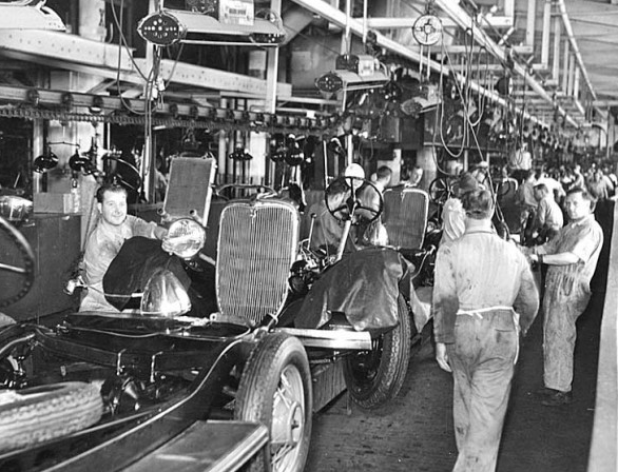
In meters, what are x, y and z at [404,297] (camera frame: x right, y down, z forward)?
(0.77, 0.50, 7.43)

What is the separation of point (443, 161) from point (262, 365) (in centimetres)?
1374

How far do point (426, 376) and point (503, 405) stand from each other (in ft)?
8.48

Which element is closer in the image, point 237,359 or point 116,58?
point 237,359

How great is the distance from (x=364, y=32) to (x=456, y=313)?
706cm

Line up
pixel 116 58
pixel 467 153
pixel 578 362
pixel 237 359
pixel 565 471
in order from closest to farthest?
pixel 237 359, pixel 565 471, pixel 578 362, pixel 116 58, pixel 467 153

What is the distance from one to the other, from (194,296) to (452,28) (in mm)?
11407

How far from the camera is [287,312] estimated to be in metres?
5.92

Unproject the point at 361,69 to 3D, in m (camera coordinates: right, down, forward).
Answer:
(0.62, -1.98, 10.79)

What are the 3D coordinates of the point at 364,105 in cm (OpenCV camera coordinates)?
(80, -189, 1325)

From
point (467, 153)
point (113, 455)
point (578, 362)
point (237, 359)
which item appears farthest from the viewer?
point (467, 153)

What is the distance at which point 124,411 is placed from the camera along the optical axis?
4.22 meters

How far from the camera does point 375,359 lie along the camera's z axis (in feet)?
21.9

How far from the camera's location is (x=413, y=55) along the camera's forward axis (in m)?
15.6

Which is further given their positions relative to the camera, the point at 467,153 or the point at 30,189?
the point at 467,153

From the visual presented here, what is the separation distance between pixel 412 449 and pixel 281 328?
4.04 feet

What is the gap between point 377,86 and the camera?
12.7 meters

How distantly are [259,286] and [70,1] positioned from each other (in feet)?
22.7

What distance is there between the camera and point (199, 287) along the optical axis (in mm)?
6229

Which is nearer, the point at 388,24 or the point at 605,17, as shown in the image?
the point at 388,24

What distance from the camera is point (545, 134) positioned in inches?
1024

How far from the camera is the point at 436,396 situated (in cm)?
724

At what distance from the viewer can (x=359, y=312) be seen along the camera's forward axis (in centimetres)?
563
